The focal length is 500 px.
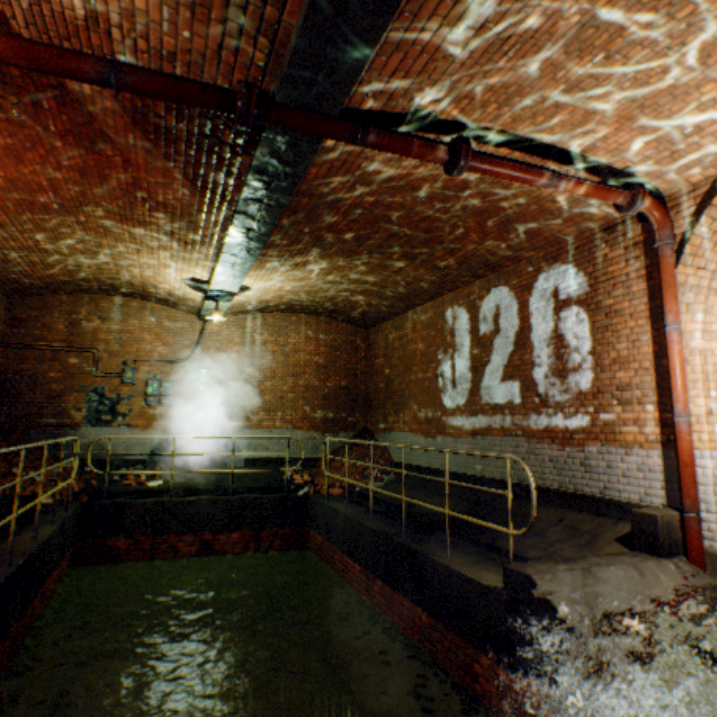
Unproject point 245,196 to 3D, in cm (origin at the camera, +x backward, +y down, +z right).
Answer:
(-596, -197, -136)

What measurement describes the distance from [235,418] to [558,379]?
8.84 meters

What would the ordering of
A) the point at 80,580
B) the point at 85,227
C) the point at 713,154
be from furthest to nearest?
the point at 80,580, the point at 85,227, the point at 713,154

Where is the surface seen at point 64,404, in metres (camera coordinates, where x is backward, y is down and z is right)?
(-12.29, 1.07, -7.07)

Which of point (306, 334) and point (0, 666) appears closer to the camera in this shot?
point (0, 666)

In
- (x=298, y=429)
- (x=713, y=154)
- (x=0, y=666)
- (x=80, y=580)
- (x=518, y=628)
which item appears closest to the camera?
(x=518, y=628)

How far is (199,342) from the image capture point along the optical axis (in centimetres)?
1354

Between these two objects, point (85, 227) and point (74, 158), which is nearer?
point (74, 158)

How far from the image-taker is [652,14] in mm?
3709

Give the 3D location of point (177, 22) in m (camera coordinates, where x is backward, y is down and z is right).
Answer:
(-3.72, -2.58, -1.38)

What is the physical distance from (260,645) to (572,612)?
8.83 meters

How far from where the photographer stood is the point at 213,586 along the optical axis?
10958 millimetres

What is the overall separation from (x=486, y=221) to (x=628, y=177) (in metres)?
2.13

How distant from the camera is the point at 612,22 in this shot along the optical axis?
3.79 m

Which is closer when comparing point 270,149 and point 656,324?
point 270,149

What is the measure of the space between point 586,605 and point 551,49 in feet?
15.7

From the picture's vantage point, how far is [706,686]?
360cm

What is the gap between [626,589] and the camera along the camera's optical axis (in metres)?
4.75

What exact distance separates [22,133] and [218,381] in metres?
8.62

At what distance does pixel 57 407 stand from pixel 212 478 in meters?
4.04

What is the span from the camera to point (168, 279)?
10762 millimetres

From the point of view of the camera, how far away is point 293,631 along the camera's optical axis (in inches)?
450

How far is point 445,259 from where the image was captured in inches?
363
